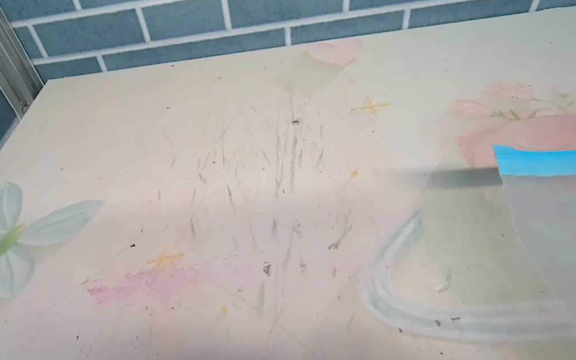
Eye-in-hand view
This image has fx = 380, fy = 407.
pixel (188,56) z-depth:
437 millimeters
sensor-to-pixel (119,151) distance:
311 millimeters
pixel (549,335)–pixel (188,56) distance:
396 millimeters
